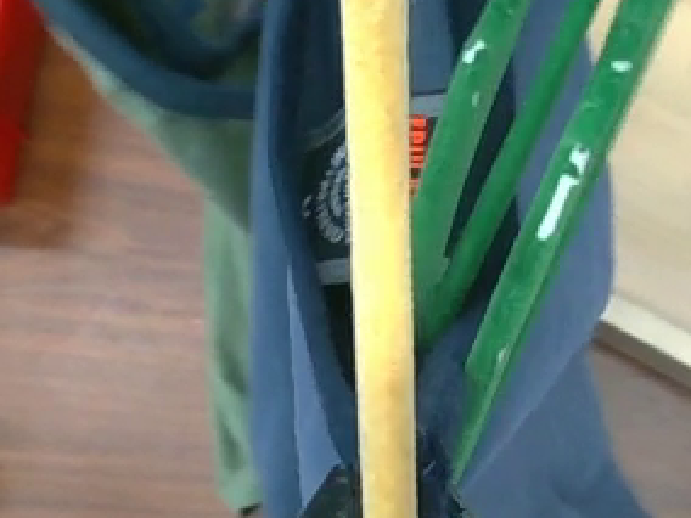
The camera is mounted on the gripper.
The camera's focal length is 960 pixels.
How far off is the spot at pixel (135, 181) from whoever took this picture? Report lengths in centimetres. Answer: 61.1
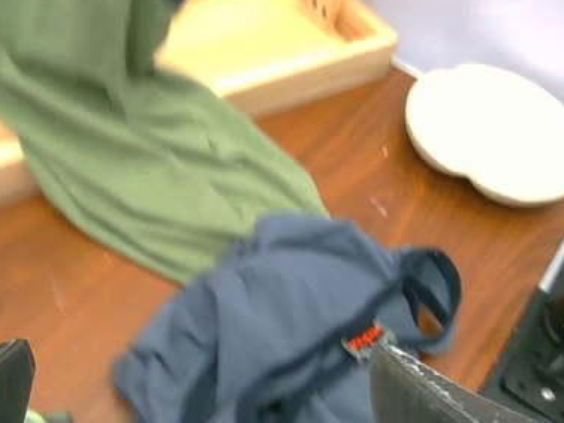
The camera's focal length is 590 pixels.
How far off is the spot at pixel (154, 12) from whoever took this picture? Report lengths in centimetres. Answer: 49.0
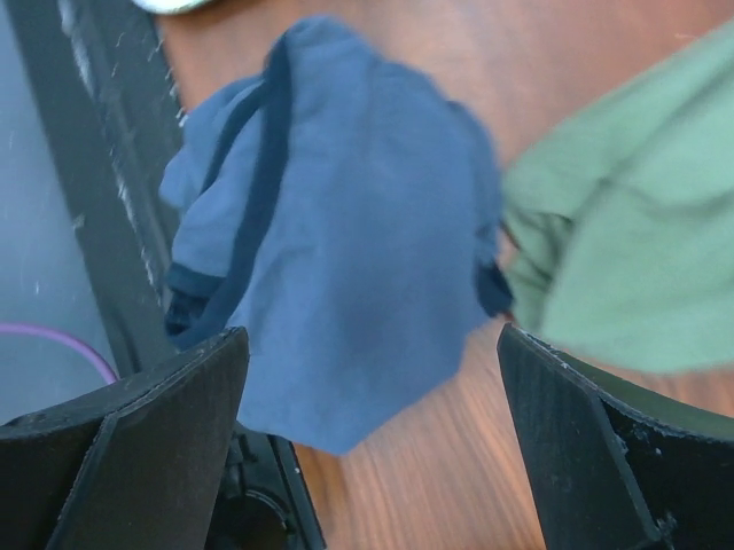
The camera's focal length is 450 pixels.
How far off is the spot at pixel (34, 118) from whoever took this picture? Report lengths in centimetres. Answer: 34.6
